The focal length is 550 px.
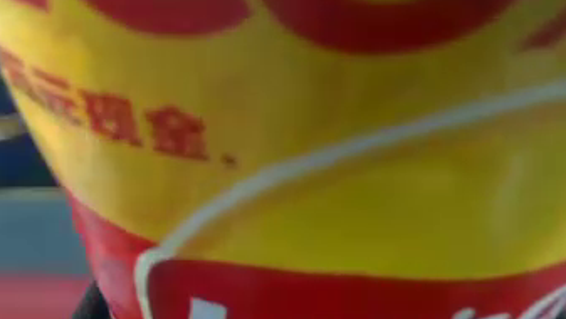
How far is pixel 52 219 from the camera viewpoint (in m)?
0.34

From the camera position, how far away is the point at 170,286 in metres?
0.05

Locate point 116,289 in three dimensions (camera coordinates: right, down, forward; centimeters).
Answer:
(-1.8, 1.4, 5.8)

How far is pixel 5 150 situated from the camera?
0.33 m

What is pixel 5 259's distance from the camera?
0.31m

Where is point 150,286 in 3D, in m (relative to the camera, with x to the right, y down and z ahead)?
(-0.013, 0.012, 0.054)

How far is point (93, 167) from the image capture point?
0.05 m

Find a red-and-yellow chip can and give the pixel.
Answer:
(360, 182)

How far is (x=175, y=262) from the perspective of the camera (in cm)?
5.0

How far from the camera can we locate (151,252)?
0.05 m

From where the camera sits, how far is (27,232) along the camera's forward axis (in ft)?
1.07
